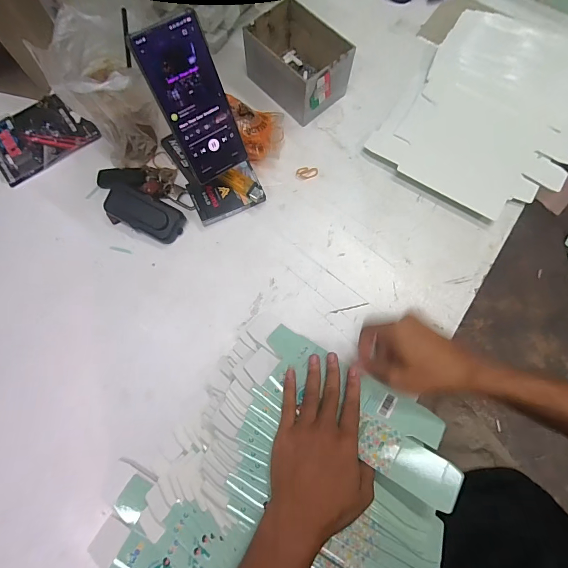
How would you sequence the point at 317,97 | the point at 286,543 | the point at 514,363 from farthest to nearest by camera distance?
the point at 514,363
the point at 317,97
the point at 286,543

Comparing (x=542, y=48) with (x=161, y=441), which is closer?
(x=161, y=441)

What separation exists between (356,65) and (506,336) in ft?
3.233

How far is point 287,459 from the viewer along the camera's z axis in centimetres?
33.6

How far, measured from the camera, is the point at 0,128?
50.4 cm

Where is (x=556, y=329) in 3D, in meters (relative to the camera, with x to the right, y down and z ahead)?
(0.892, 0.147, 1.126)

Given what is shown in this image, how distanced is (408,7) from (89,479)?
34.72 inches

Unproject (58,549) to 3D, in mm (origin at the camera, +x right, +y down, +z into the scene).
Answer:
(-253, 297, 386)

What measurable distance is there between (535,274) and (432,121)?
3.007 feet

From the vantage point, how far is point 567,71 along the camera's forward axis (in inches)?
21.64

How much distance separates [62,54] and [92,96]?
0.204 ft

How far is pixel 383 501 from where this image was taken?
35.1cm

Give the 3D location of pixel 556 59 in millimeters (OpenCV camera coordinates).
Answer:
(437, -361, 550)

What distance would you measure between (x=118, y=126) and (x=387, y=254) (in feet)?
1.253

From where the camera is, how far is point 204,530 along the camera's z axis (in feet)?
1.177

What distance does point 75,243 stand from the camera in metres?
0.484

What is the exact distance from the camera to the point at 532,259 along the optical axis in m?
1.178

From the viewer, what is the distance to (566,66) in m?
0.551

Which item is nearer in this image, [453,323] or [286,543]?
[286,543]

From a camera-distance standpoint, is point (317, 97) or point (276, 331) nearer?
point (276, 331)

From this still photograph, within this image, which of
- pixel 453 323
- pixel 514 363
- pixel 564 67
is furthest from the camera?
pixel 514 363

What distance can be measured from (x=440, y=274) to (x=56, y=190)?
568mm

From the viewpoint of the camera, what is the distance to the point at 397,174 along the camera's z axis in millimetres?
506
